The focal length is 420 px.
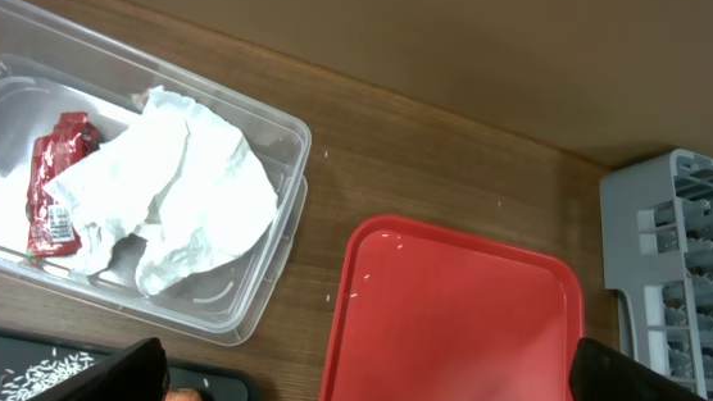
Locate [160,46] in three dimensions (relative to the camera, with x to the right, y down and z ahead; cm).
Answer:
(-21.3, -16.8, 46.4)

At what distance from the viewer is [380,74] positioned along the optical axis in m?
0.500

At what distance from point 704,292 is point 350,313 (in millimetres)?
458

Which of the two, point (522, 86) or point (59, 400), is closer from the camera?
point (59, 400)

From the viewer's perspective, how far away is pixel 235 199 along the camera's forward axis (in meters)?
0.398

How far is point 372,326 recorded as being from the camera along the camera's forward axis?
425 millimetres

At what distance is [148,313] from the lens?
14.61 inches

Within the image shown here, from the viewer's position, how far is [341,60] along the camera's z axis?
1.606ft

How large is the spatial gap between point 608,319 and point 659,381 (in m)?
0.528

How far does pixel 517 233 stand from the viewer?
0.510 meters

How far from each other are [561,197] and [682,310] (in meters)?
0.187

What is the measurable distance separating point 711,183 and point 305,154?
1.789 feet

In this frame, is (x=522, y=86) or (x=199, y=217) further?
(x=522, y=86)

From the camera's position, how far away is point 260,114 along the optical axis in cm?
35.8

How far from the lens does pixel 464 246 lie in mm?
478

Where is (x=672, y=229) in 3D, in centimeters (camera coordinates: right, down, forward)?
(36.2, 3.4, 45.8)

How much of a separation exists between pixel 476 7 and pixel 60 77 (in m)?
0.404

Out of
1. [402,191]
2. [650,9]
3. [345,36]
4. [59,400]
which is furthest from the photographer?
[402,191]

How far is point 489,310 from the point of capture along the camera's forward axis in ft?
1.523

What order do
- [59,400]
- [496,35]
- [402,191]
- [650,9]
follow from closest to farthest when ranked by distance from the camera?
[59,400] < [650,9] < [496,35] < [402,191]

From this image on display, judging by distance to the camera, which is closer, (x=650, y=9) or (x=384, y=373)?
(x=650, y=9)

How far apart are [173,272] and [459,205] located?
1.048ft

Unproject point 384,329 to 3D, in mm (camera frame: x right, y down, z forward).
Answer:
(29, 134, 427)
